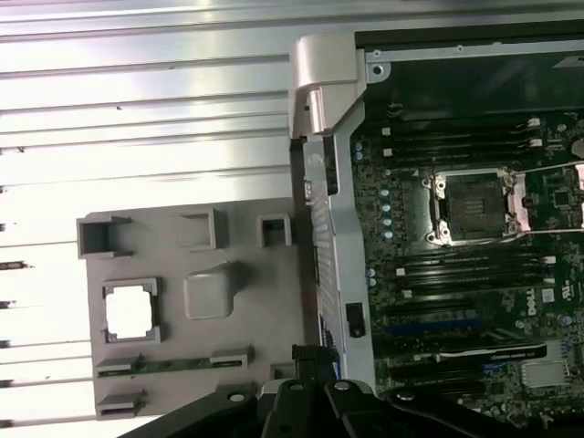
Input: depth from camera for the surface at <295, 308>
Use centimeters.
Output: 36.5cm
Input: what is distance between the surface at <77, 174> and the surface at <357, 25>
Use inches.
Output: 13.2in
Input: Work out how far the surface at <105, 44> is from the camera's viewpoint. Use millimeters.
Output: 378mm
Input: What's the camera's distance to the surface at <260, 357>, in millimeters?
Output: 363mm
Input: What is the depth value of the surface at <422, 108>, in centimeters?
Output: 33.7cm
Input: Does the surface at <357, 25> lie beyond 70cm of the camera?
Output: no
